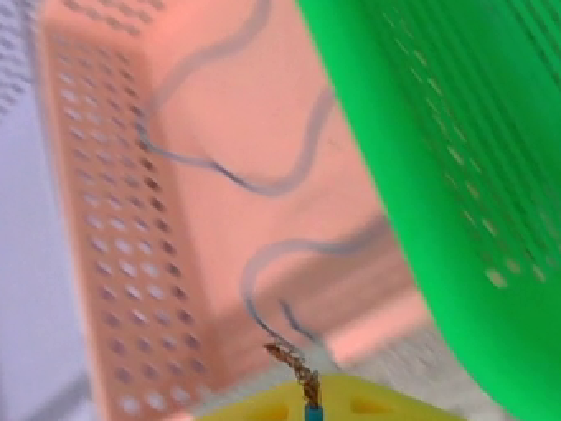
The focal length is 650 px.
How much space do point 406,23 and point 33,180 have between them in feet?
1.337

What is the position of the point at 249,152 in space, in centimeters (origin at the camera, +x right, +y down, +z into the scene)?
(-1.8, -3.5, 38.8)

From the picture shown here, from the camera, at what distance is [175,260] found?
0.398 metres

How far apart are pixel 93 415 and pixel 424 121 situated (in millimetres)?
222

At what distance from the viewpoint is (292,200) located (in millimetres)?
362

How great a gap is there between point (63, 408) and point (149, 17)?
0.964 feet

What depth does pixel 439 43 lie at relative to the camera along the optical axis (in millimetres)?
263

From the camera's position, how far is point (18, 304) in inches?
21.88

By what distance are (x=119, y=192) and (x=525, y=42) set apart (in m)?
0.246

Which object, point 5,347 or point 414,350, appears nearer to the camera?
point 414,350

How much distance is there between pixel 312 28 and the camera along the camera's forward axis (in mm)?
236

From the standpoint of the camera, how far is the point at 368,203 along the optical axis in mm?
326

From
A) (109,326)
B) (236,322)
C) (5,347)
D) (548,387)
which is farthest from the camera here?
(5,347)

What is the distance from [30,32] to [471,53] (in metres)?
0.308

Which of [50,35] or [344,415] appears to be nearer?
[344,415]

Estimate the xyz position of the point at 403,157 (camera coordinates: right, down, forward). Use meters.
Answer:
(0.040, -0.017, 0.207)

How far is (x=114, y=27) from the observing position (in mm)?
447

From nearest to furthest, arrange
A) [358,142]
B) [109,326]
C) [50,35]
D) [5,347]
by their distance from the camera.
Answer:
[358,142]
[109,326]
[50,35]
[5,347]

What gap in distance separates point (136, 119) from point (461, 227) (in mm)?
289

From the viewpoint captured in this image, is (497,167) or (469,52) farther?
(469,52)

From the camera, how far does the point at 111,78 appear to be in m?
0.438

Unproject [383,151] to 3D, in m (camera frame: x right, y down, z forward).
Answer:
(0.034, -0.020, 0.210)

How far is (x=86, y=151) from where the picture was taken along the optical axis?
39.4 centimetres
